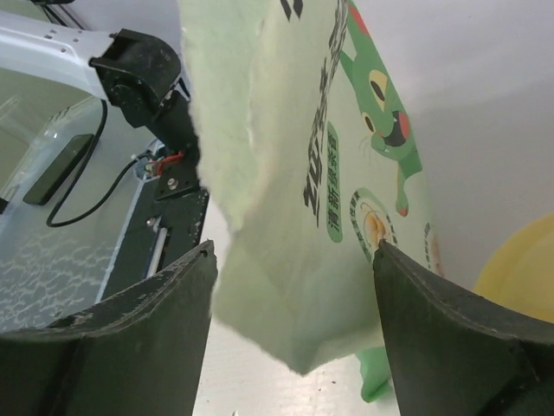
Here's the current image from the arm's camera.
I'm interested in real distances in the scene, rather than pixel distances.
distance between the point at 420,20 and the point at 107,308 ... 482 mm
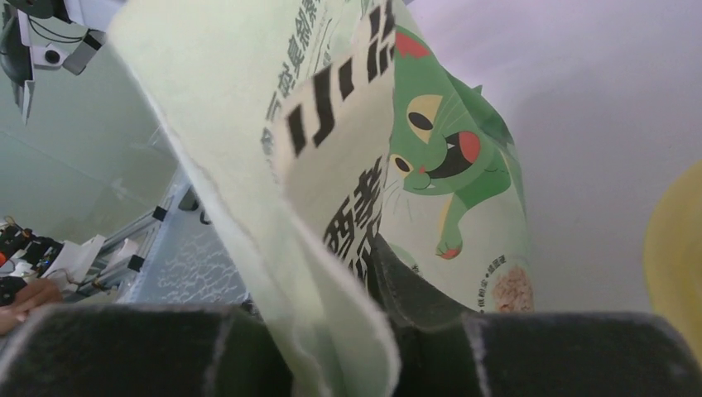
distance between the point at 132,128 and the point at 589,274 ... 1520 mm
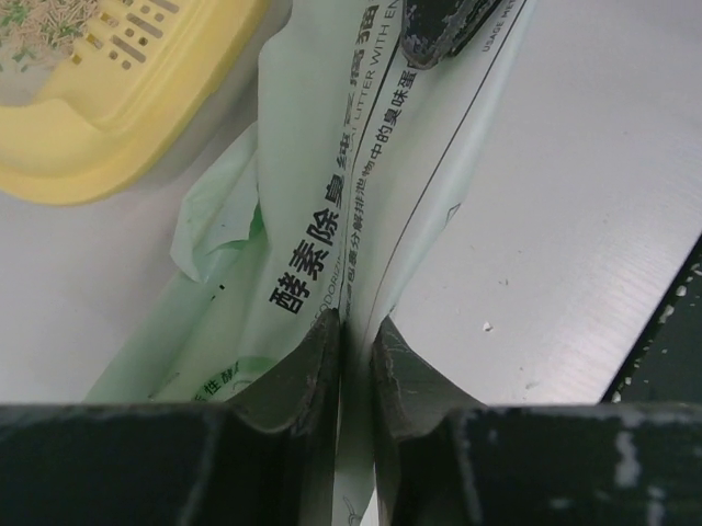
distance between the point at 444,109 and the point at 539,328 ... 181 mm
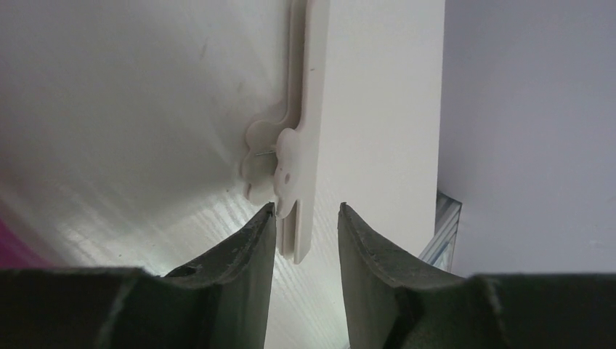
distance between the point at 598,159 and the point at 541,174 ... 55 mm
